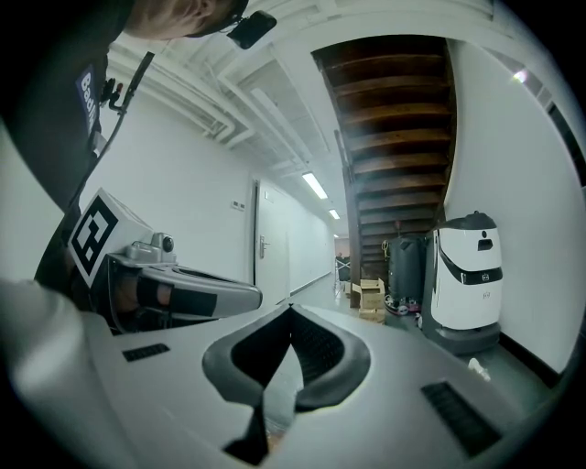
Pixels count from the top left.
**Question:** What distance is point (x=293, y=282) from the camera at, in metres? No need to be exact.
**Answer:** 2.78 metres

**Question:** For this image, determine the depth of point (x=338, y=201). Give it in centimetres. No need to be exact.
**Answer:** 419 centimetres

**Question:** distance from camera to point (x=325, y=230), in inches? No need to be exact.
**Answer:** 200 inches

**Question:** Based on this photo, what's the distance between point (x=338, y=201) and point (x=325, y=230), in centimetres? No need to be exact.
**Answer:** 125 centimetres

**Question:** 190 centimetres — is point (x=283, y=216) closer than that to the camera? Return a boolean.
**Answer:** false

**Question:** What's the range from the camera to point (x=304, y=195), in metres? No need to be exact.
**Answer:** 3.64 metres

